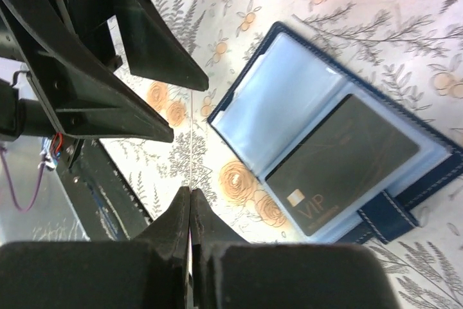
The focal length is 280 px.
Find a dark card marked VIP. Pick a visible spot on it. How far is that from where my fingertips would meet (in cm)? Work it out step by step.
Where the fingertips would meet: at (191, 192), depth ≈ 14.9 cm
Dark card marked VIP: at (342, 161), depth ≈ 17.8 cm
Ahead = object depth − fingertip depth = 17.8 − 14.9 = 2.9 cm
Right of the fingertips ≈ 9.7 cm
Down from the fingertips ≈ -1.6 cm
Straight-line distance = √(ahead² + right² + down²) = √(2.9² + 9.7² + (-1.6)²) = 10.2 cm
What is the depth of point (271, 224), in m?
0.225
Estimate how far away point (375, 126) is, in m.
0.167
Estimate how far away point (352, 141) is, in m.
0.175
